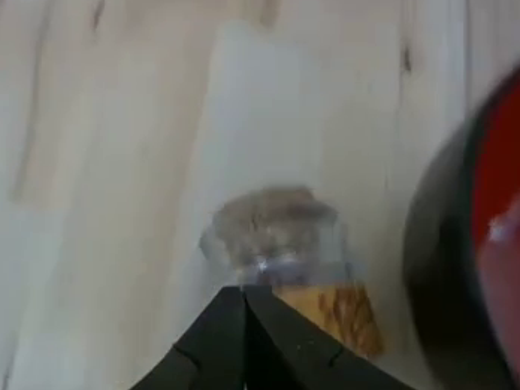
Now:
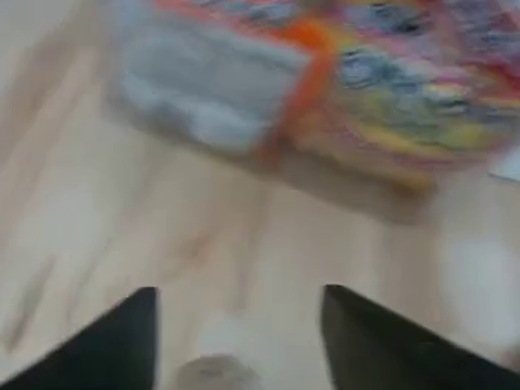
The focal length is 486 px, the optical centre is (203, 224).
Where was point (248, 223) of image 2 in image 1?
out of view
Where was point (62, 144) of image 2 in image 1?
out of view
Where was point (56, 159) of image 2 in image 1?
out of view
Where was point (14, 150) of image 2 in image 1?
out of view
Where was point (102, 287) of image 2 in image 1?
[78, 4]
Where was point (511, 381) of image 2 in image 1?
on the gripper
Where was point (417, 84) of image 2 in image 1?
out of view
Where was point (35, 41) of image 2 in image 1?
out of view
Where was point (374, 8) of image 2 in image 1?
out of view
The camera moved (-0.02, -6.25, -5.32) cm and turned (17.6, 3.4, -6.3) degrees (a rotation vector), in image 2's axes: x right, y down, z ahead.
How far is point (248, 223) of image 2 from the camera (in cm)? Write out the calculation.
Match in image 1: out of view, so can't triangulate
Depth by eye ~ 28.9 cm
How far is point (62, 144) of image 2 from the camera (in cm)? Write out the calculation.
Match in image 1: out of view, so can't triangulate
Depth by eye ~ 29.7 cm
